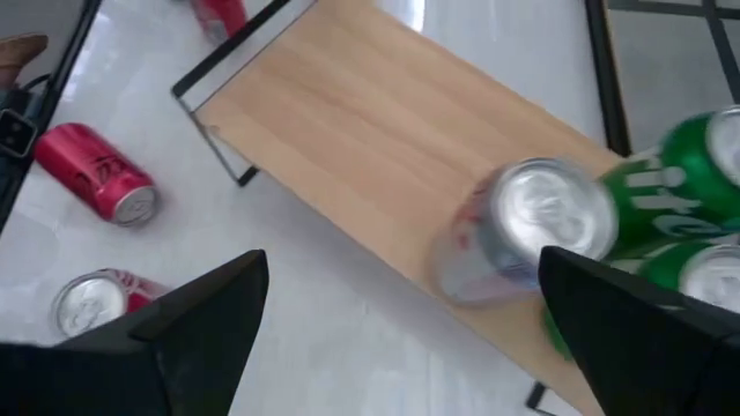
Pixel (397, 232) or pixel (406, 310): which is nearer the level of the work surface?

pixel (406, 310)

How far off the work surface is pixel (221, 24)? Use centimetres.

about 4.9cm

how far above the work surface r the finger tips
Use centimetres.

about 31.6cm

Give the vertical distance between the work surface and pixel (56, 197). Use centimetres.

about 0.0cm

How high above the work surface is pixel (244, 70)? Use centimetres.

about 14.9cm

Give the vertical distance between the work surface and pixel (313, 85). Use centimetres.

about 14.8cm

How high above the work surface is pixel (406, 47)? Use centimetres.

about 14.8cm

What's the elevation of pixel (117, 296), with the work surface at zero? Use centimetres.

about 12.1cm

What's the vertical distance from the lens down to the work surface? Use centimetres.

about 42.4cm

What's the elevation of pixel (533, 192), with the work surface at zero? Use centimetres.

about 27.1cm

